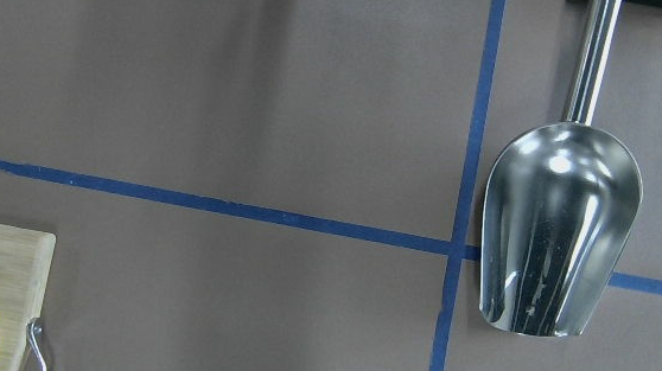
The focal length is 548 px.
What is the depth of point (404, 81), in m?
0.406
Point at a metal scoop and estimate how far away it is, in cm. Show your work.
Location: (557, 237)
Opposite edges: (515, 137), (641, 185)
Size in the image = √((641 - 515)² + (185 - 137)²) = 135 px
Actual size ≈ 8.4 cm
Distance = focal length · actual size / size in the image = 548 · 8.4 / 135 = 34.1 cm
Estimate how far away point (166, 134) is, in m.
0.411
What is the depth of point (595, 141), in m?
0.345
